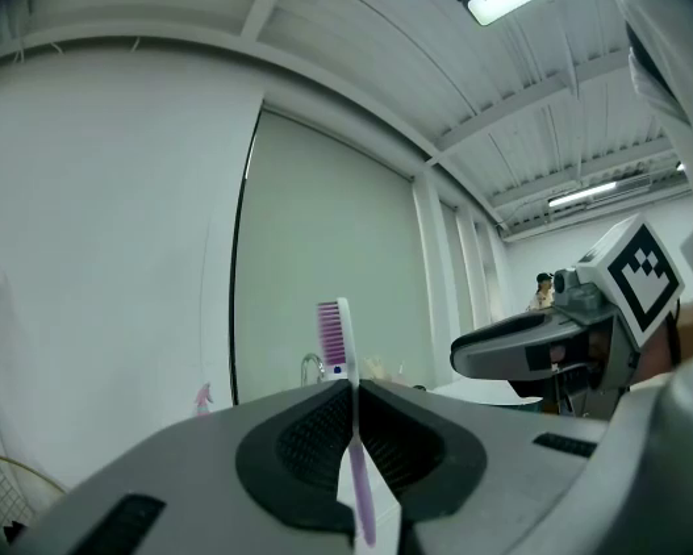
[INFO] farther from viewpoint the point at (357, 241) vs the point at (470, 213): point at (470, 213)
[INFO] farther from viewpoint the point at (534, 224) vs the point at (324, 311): point at (534, 224)
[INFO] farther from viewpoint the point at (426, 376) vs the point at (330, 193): point at (426, 376)
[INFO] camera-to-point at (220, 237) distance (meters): 0.71
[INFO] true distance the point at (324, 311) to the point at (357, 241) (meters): 1.31
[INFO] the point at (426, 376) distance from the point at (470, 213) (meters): 2.35
